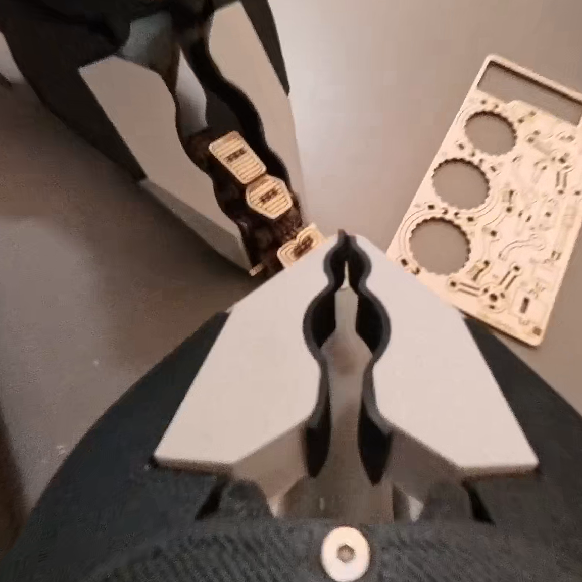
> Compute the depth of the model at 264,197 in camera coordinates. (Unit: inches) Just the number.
7.0
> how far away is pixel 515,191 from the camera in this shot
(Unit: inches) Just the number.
8.5
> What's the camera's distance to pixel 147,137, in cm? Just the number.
16.1
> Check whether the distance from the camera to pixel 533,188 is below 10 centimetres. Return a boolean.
false
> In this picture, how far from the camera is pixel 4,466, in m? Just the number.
0.197
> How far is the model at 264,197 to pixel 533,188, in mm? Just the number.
156
